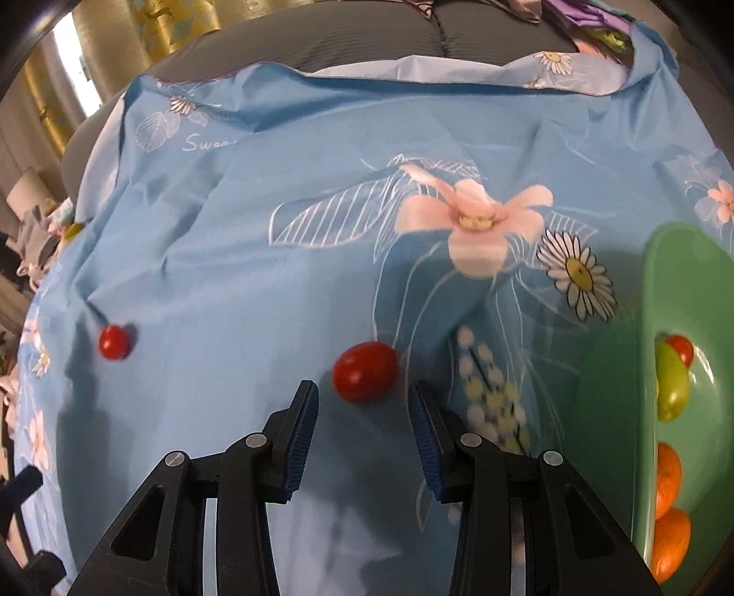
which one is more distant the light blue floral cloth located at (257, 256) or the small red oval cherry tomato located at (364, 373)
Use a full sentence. Comparing how far the light blue floral cloth located at (257, 256) and the small red oval cherry tomato located at (364, 373) are from the camera, the farther is the light blue floral cloth.
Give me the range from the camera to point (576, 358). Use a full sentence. The depth at point (576, 358) is 119 mm.
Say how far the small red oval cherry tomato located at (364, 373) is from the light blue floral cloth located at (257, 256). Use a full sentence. The actual distance between the small red oval cherry tomato located at (364, 373) and the light blue floral cloth located at (257, 256) is close to 104 mm.
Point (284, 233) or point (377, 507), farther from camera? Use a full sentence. When point (284, 233) and point (377, 507) are compared by camera distance, the farther is point (284, 233).
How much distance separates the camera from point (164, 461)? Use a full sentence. Along the camera's viewing axis, point (164, 461) is 58 mm out.
